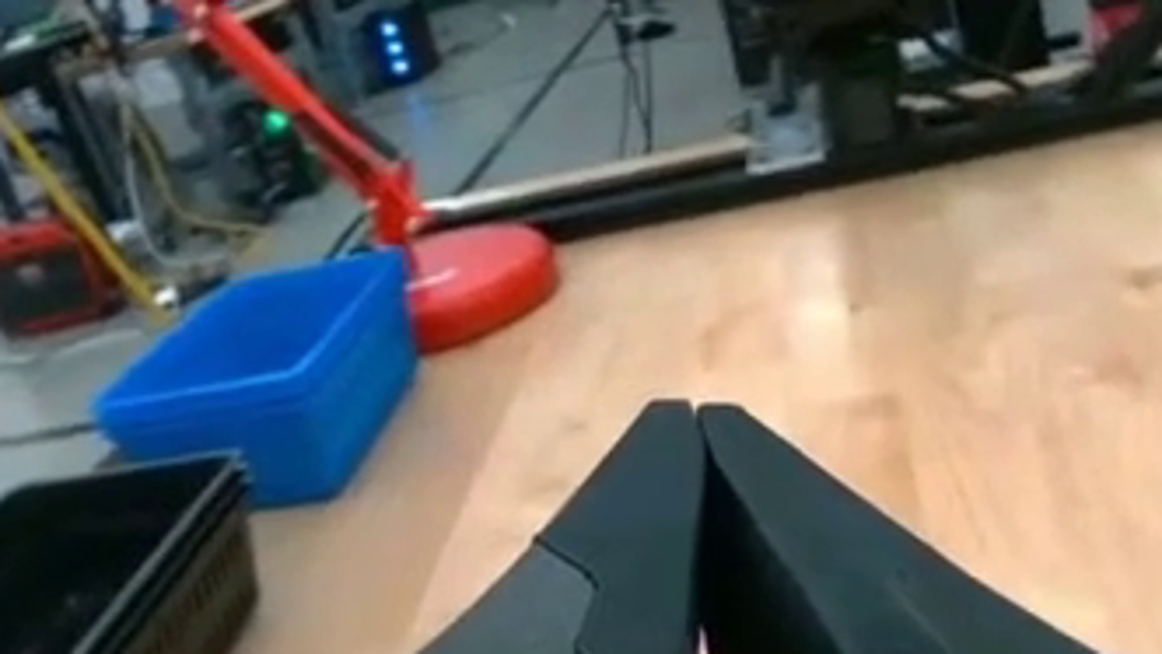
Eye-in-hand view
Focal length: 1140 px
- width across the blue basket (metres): 0.160
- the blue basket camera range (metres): 0.499
